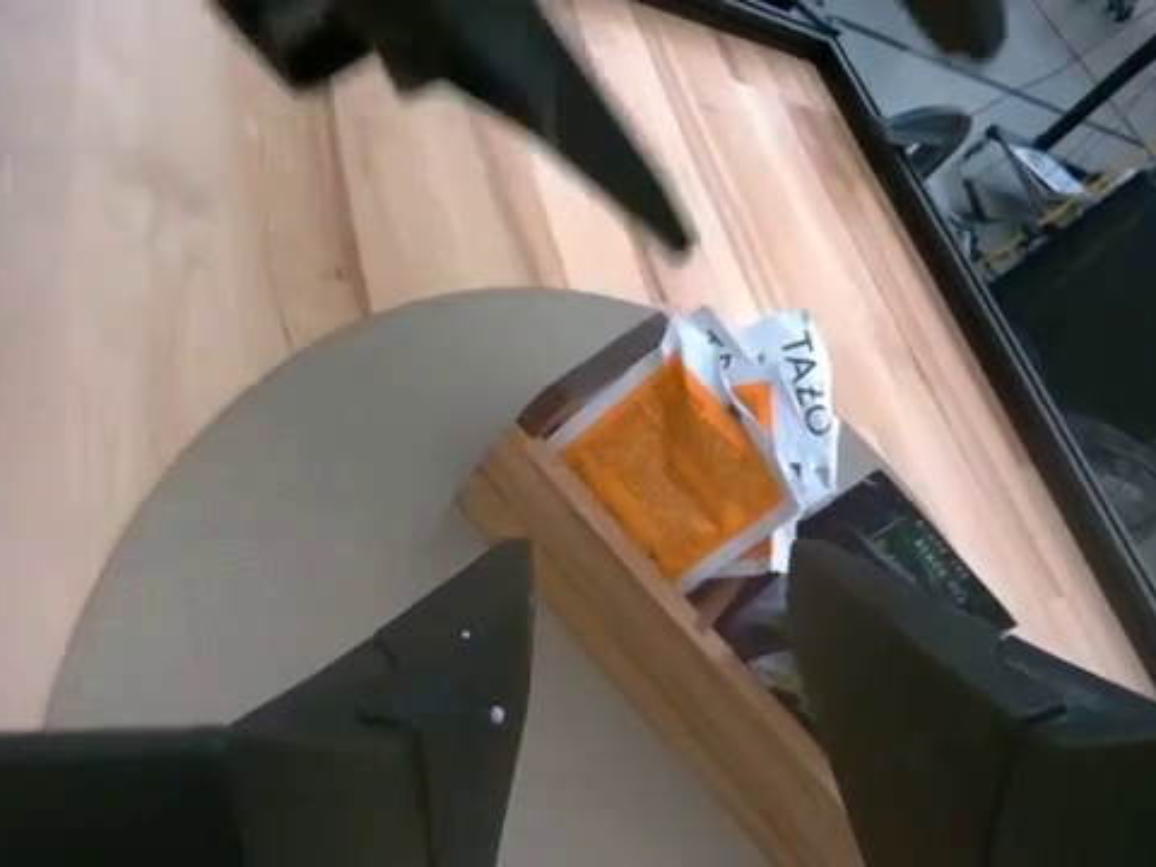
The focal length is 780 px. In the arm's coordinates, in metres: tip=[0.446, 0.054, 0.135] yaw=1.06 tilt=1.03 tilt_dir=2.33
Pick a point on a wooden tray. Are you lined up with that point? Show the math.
Wooden tray: at (584, 550)
Going straight down, the gripper lands at: (405, 767)
Offset right in the image ≈ 0.039 m
Offset up in the image ≈ 0.061 m
Image right, in the arm's axes = (cos(yaw), sin(yaw)) = (cos(1.06), sin(1.06)) = (0.489, 0.872)
Image up, in the arm's axes = (-sin(yaw), cos(yaw)) = (-0.872, 0.489)
Move = offset right × image right + offset up × image up = 0.039 × (0.489, 0.872) + 0.061 × (-0.872, 0.489) = (-0.034, 0.064) m
Goal = tip + move = (0.446, 0.054) + (-0.034, 0.064) = (0.412, 0.118) m
Length of the move = √((-0.034)² + 0.064²) = 0.072 m
Lined up (within 0.02 m)? 0.072 ≥ 0.02, so no
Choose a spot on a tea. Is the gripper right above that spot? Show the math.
Tea: at (677, 470)
Going straight down, the gripper lands at: (405, 767)
Offset right in the image ≈ 0.057 m
Offset up in the image ≈ 0.079 m
Image right, in the arm's axes = (cos(yaw), sin(yaw)) = (cos(1.06), sin(1.06)) = (0.489, 0.872)
Image up, in the arm's axes = (-sin(yaw), cos(yaw)) = (-0.872, 0.489)
Move = offset right × image right + offset up × image up = 0.057 × (0.489, 0.872) + 0.079 × (-0.872, 0.489) = (-0.041, 0.088) m
Goal = tip + move = (0.446, 0.054) + (-0.041, 0.088) = (0.405, 0.142) m
Length of the move = √((-0.041)² + 0.088²) = 0.097 m
Lined up (within 0.02 m)? 0.097 ≥ 0.02, so no
